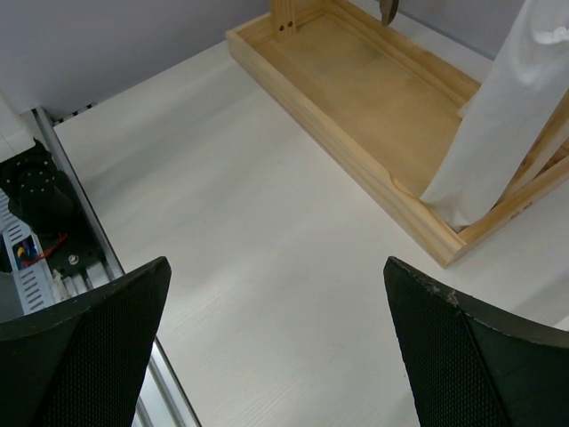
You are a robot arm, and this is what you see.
Input: Relative to my gripper, is the white garment near 520,93 on the left or the right?
Output: right
Input: So how far away from us is the white garment near 520,93 in this picture?
Output: 22.8 cm
